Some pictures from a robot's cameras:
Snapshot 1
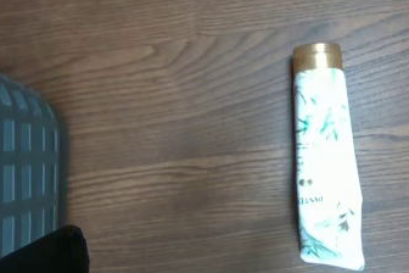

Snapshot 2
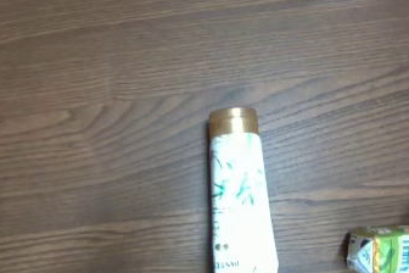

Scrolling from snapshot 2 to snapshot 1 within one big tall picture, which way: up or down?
down
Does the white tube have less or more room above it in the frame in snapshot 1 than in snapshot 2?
less
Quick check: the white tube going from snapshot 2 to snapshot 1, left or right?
right
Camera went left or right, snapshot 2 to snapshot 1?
left
